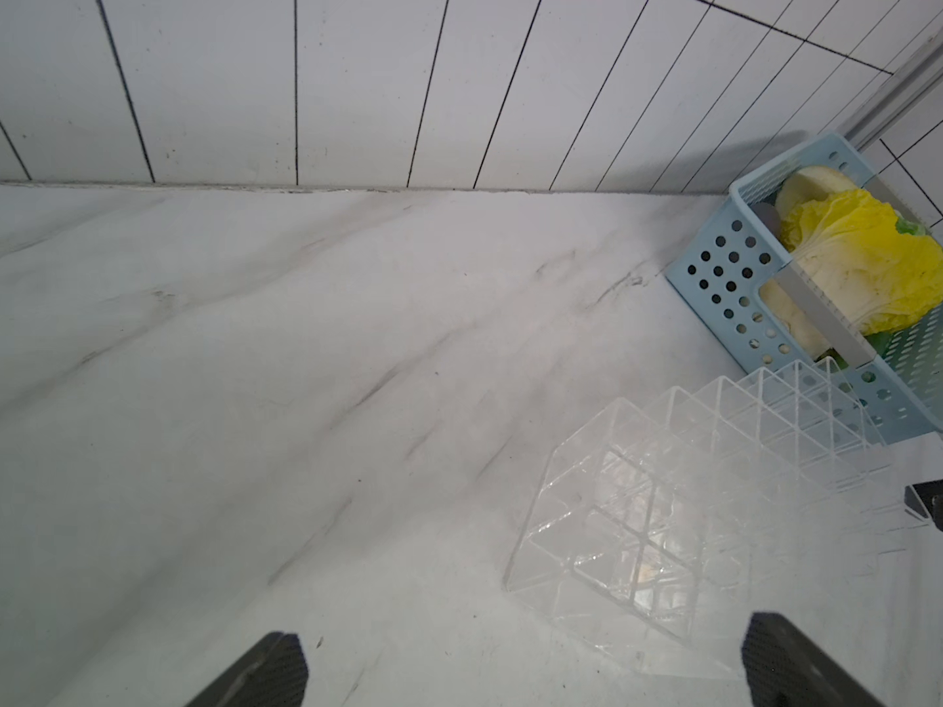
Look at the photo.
Is the target, the basket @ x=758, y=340, left or right of where the fingers are?
a. left
b. right
b
The marble sideways from the fingers: how far?
a. right by 125mm
b. left by 125mm
b
With 400mm more along my pointing direction, would I still be short of the basket?
a. Yes
b. No
b
